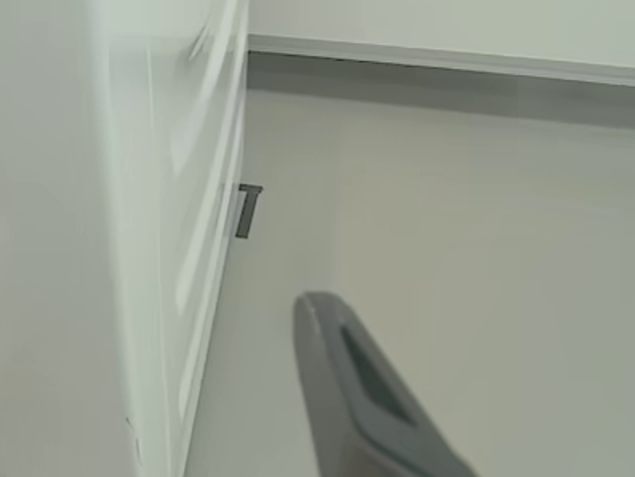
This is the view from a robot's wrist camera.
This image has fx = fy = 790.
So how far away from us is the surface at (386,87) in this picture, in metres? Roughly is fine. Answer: 0.90 m.
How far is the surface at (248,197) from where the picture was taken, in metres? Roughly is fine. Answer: 0.73 m.
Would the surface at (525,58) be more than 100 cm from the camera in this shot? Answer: No.
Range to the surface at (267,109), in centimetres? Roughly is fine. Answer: 84 cm.
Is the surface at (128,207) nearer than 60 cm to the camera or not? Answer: Yes.
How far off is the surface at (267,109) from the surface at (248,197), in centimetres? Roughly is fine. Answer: 15 cm.
